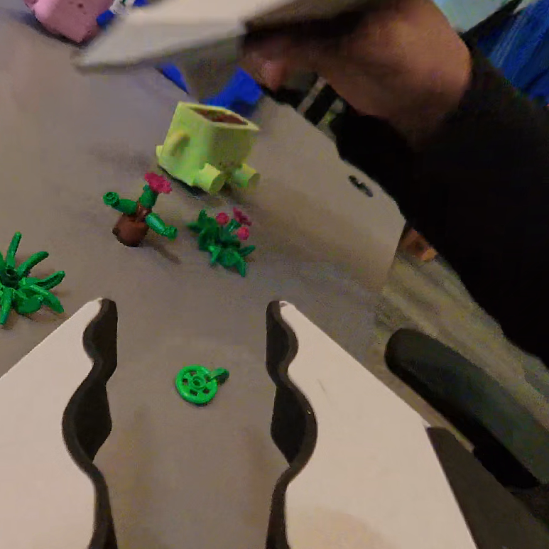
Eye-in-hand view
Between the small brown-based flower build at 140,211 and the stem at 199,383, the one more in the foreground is the stem.
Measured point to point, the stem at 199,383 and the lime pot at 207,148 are 7.1 inches apart.
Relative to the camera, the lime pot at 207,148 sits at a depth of 14.8 inches.
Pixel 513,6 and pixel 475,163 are 58.3 inches apart.
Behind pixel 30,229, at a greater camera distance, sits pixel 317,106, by 68.1 inches.
